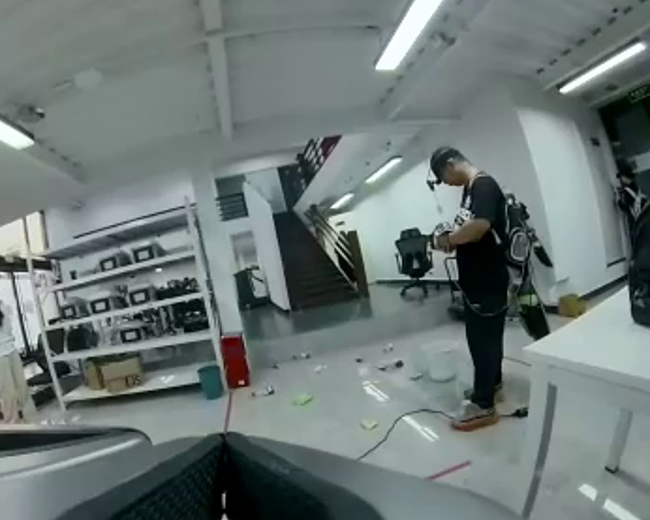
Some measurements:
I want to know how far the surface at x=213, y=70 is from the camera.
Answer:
187.5 cm
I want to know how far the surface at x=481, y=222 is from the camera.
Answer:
140.8 cm
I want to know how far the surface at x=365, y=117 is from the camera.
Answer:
358.9 cm
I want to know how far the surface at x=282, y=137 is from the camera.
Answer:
327.3 cm
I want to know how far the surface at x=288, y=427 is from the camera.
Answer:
173.4 cm
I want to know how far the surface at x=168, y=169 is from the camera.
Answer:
287.5 cm
